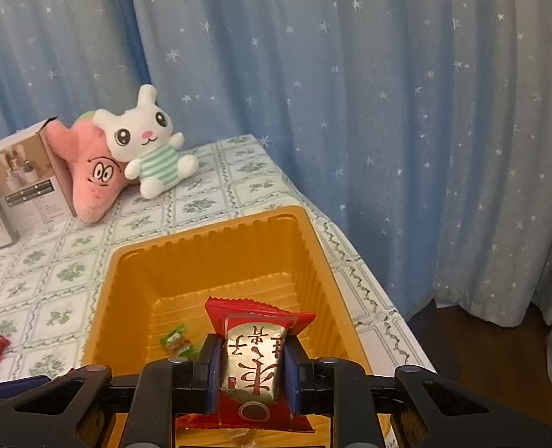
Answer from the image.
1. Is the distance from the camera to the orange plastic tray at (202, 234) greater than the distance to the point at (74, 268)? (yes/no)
no
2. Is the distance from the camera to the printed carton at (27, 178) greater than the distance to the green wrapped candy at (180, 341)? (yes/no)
yes
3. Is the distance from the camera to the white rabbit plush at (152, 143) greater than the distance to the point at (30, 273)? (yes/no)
yes
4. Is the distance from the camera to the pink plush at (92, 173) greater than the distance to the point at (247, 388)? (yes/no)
yes
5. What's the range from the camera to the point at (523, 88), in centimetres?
roughly 74.0 cm
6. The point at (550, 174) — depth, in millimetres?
roughly 788 mm
